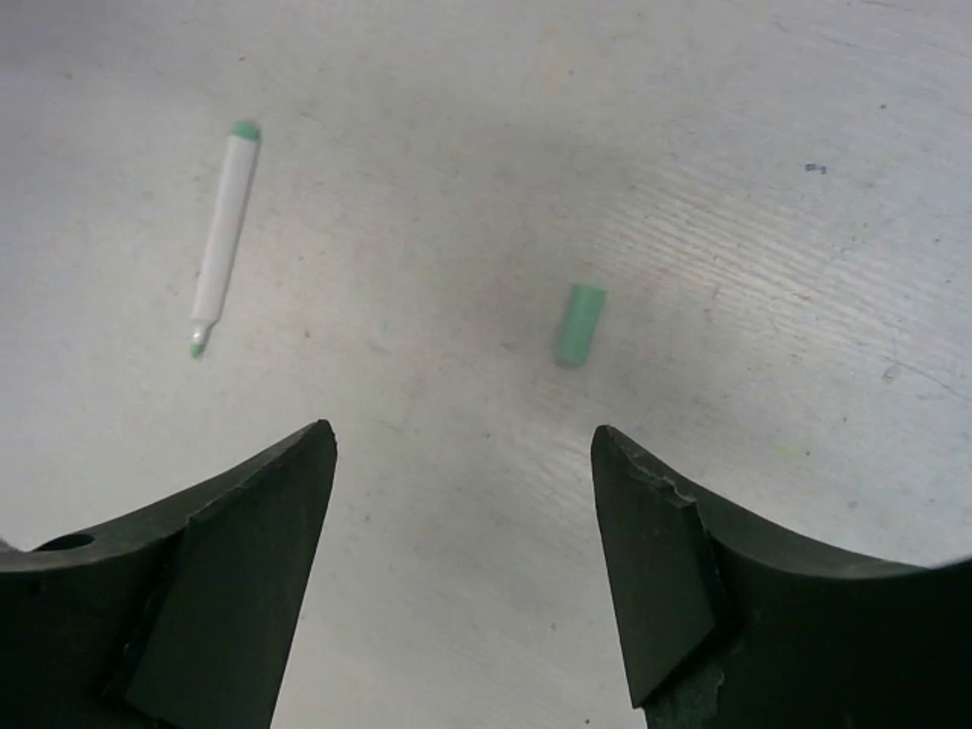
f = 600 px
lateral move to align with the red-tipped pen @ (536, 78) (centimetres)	No red-tipped pen in this image
fingertips to the uncapped green-tipped pen (centimetres)	19.3
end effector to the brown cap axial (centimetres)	Not in the image
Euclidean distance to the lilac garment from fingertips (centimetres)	Not in frame
